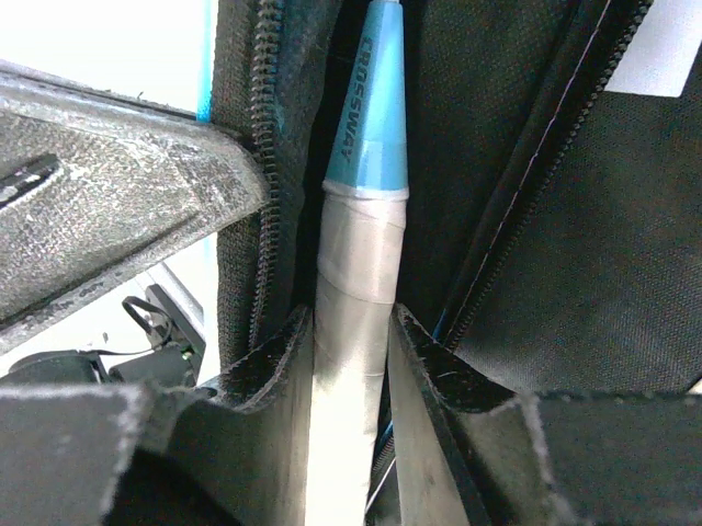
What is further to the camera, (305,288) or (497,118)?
(305,288)

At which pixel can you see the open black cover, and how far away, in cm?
(548, 219), 10.9 cm

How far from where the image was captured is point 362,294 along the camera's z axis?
0.122 m

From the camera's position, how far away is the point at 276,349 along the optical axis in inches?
3.96

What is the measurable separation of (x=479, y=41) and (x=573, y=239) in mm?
53

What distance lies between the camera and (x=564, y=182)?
0.104 metres

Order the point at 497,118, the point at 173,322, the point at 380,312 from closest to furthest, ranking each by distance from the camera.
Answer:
1. the point at 497,118
2. the point at 380,312
3. the point at 173,322

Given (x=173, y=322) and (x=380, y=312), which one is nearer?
(x=380, y=312)

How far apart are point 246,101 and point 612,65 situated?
0.075 m

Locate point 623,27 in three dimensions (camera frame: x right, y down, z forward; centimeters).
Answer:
(5.4, -4.8, 8.5)

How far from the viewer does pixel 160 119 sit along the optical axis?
0.077 m

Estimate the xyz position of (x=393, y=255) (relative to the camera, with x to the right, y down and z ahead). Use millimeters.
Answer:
(10, -3, 121)

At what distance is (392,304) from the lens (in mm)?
130

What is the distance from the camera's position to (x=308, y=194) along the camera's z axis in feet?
0.384

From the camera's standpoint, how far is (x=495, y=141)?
0.105m

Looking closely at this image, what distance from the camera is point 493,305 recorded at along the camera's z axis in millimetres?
129

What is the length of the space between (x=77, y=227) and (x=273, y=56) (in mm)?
50

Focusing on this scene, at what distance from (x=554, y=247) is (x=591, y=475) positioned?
90 millimetres
